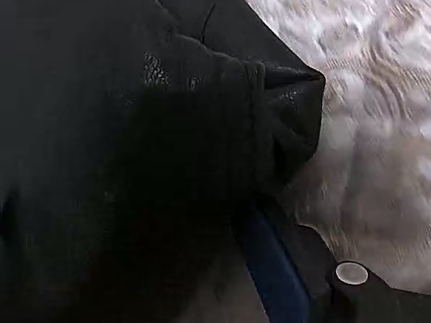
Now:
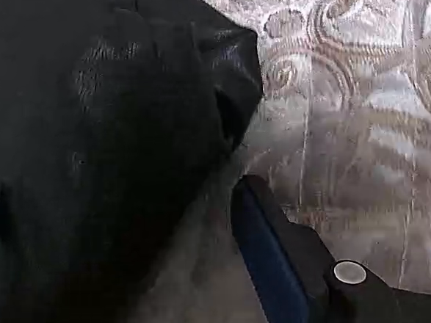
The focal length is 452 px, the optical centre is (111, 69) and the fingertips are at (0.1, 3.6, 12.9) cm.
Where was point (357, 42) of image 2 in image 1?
[414, 67]
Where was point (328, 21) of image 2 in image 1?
[385, 40]
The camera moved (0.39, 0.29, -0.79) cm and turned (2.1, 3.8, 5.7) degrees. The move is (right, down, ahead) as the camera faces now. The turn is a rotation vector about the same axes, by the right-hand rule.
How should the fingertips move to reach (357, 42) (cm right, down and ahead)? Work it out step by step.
In image 1: (414, 67)
Lens distortion: too large to triangulate
Depth by eye ~ 11.6 cm
Right of the camera ~ 7.1 cm
Down from the camera ~ -0.8 cm
Offset = (right, down, depth) - fingertips = (7.1, -0.8, 11.6) - (0.1, 3.6, 12.9) = (7.0, -4.4, -1.3) cm
Would the fingertips close on that exact spot? no
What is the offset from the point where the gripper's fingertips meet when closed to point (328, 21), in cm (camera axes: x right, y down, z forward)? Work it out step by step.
In image 1: (385, 40)
Lens distortion: too large to triangulate
Depth by eye ~ 12.5 cm
Right of the camera ~ 6.6 cm
Down from the camera ~ -1.4 cm
Offset = (right, down, depth) - fingertips = (6.6, -1.4, 12.5) - (0.1, 3.6, 12.9) = (6.5, -5.0, -0.4) cm
Would the fingertips close on that exact spot? no
